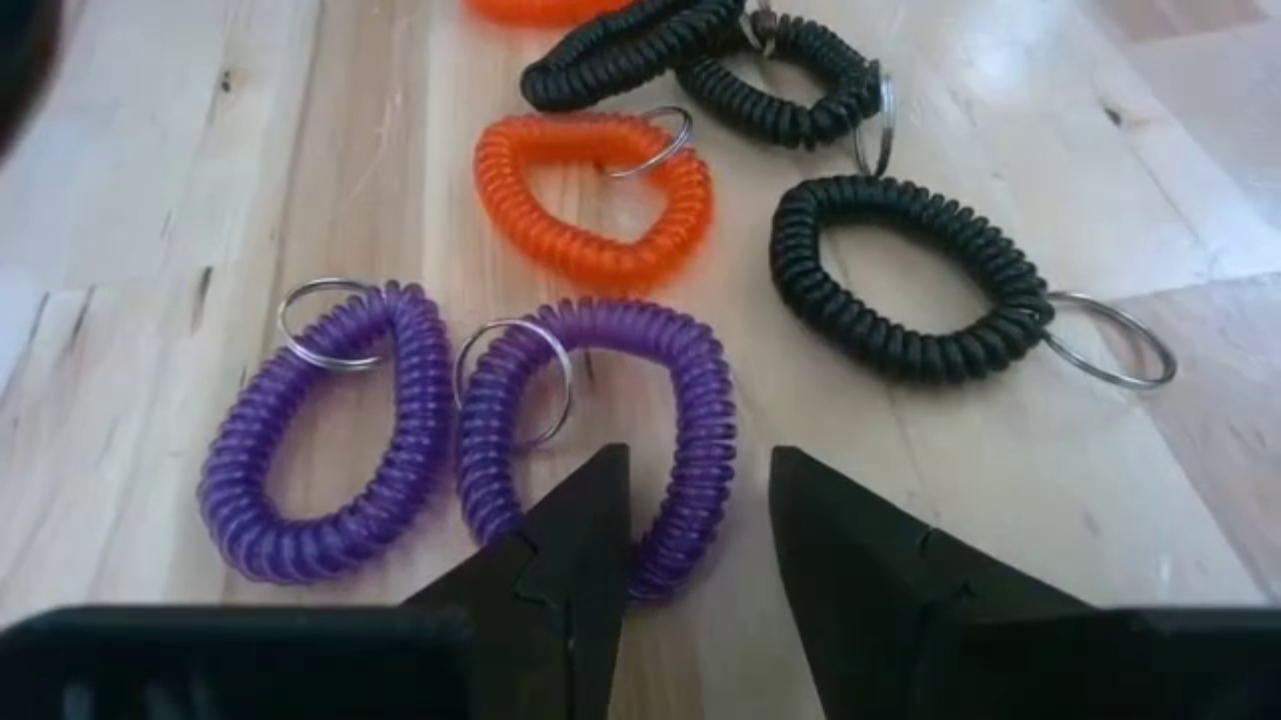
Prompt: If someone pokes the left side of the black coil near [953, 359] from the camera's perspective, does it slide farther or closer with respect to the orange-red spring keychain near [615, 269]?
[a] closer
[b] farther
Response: [b]

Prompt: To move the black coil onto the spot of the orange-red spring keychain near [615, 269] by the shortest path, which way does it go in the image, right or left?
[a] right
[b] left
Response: [b]

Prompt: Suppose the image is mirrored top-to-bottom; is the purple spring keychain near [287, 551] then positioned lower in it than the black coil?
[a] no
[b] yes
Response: [a]

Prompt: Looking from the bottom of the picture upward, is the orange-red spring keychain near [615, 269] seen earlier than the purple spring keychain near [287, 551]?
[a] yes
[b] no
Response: [b]

